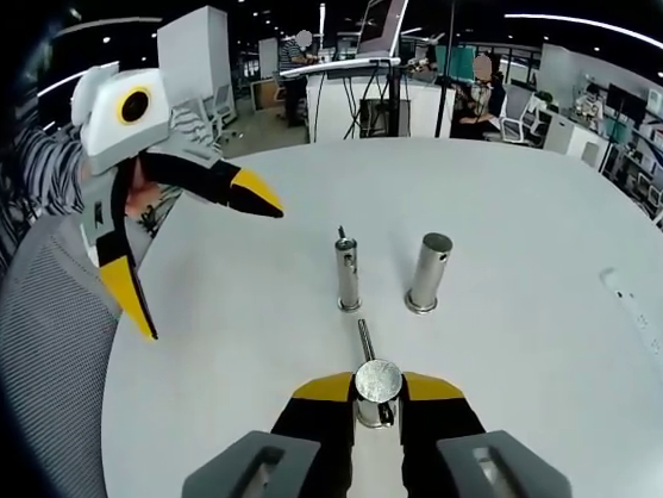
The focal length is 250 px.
Query: How far is it from the surface at [357, 163] over to the surface at [456, 79] in centimetres? Round it.
Result: 151 cm
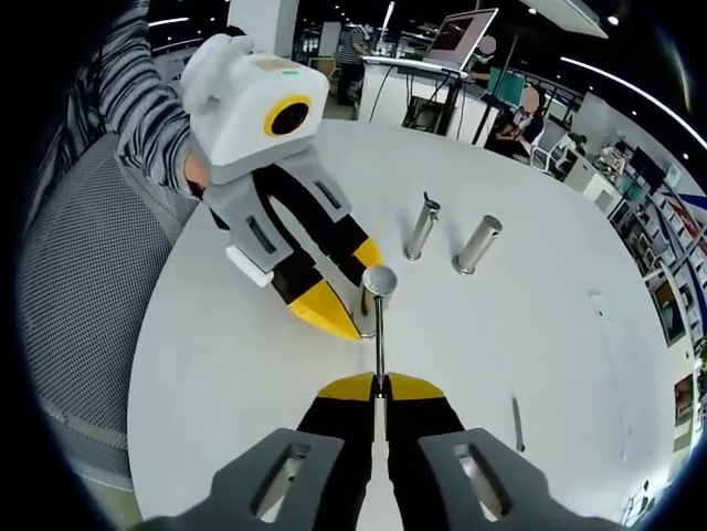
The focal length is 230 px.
Query: How far is it from the surface at [170, 256] over to the surface at [250, 90] in centimetres? Round it.
Result: 21 cm
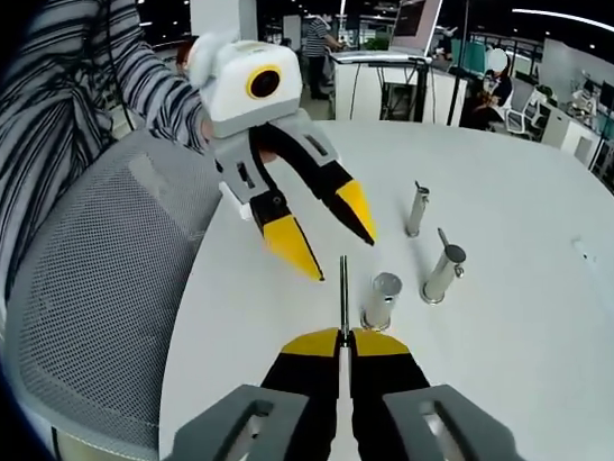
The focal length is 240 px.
Query: How far is it from the surface at [494, 328] over to the white table at pixel [520, 333] in centimetres? Round it.
Result: 4 cm
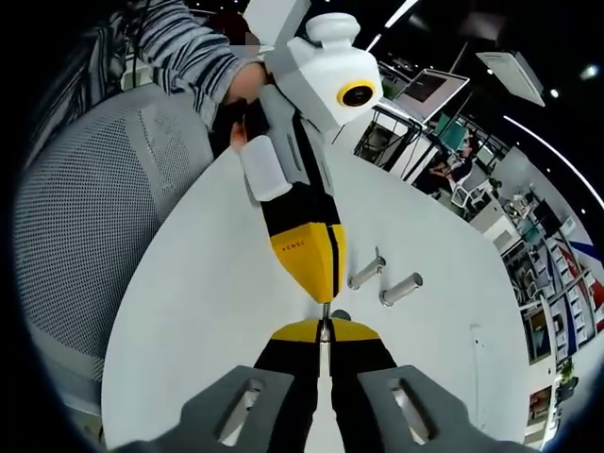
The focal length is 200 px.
Query: How far is it from the surface at [349, 186] over to the surface at [232, 184] in centimetres? Round it.
Result: 23 cm
